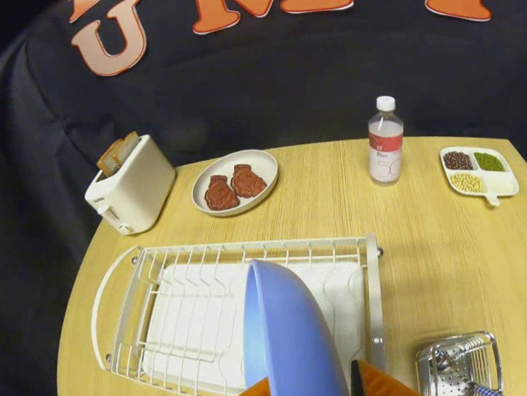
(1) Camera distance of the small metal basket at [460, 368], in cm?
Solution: Maybe 20.0 cm.
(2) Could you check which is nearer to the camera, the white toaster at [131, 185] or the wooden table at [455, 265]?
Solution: the wooden table
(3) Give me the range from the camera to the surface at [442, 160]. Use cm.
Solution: Around 46.6 cm.
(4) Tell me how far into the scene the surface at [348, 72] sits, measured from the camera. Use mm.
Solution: I'd estimate 540 mm.
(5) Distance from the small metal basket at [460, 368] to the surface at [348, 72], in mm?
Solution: Straight line: 641 mm.
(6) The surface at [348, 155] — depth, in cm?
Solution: About 57.6 cm.
